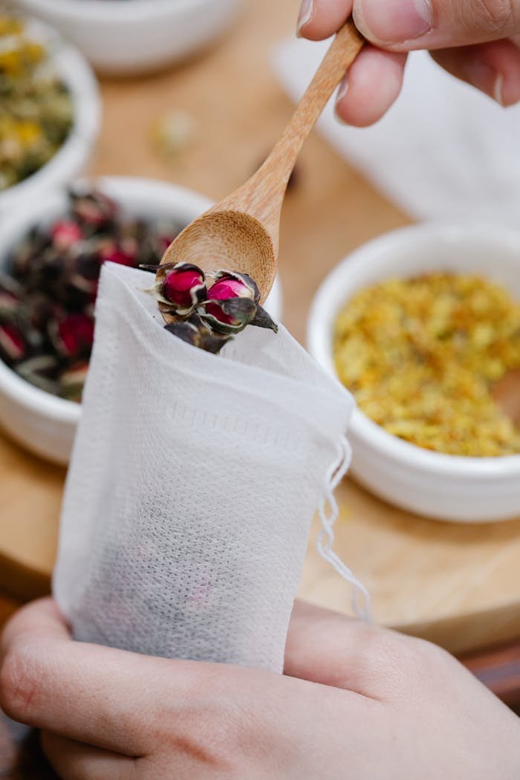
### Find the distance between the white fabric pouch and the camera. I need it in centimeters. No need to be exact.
26

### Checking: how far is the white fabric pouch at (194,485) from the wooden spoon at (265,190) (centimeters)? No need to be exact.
7

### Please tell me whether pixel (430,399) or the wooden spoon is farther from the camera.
pixel (430,399)

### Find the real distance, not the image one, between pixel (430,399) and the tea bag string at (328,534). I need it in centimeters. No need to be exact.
12

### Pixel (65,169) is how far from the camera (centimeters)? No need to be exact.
40

